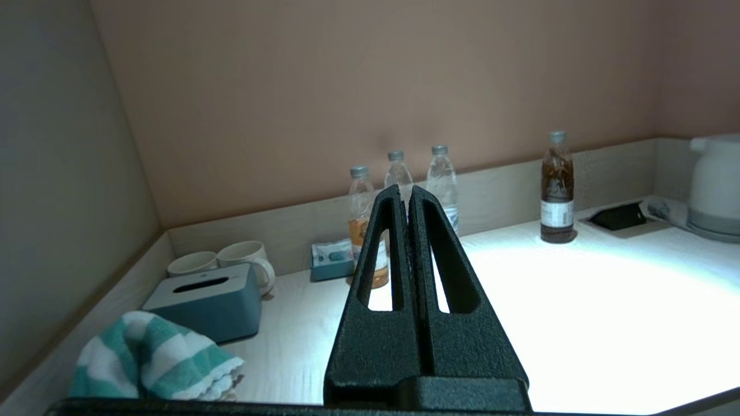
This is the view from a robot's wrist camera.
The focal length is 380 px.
The camera sees the spot at (190, 334) at a depth of 48.2 cm.
Depth comparison of the spot at (670, 297) and the spot at (140, 93): the farther is the spot at (140, 93).
The distance between the lens and the spot at (150, 104) is 67.2 cm.
Checking the spot at (187, 178) against the spot at (698, 292), the one with less depth is the spot at (698, 292).
The segment joining the spot at (187, 178) and the spot at (150, 104) has a length of 14.7 cm.
